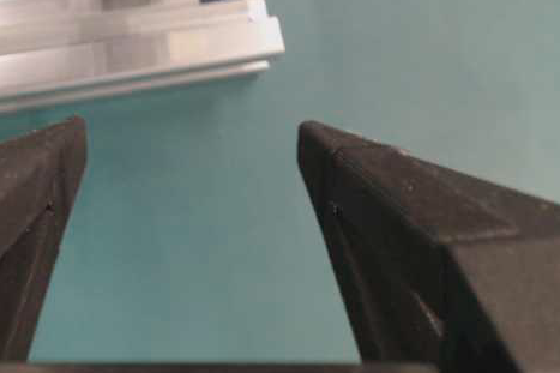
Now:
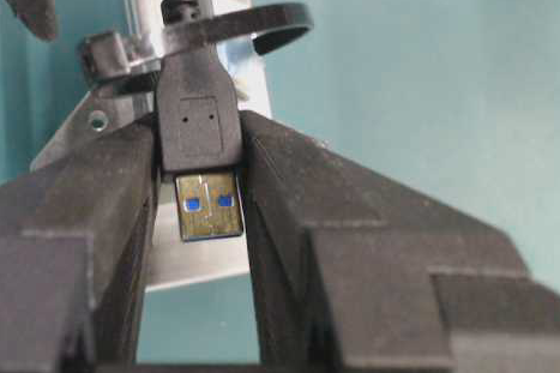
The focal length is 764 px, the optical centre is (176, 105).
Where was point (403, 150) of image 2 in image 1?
out of view
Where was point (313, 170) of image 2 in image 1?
on the gripper
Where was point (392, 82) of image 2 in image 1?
out of view
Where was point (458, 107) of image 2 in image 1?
out of view
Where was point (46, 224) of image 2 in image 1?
on the gripper
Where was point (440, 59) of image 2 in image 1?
out of view
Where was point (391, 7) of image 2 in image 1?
out of view
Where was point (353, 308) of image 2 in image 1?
on the gripper
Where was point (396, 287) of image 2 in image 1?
on the gripper
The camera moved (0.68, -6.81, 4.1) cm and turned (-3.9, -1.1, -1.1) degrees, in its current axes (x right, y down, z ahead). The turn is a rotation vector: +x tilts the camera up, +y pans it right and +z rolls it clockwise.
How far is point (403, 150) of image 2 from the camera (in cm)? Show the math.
Same point in image 1: out of view, so can't triangulate
Estimated depth ≈ 22.0 cm
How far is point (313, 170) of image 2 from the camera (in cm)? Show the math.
Same point in image 1: it moves with the camera, so can't triangulate
Estimated depth ≈ 10.5 cm
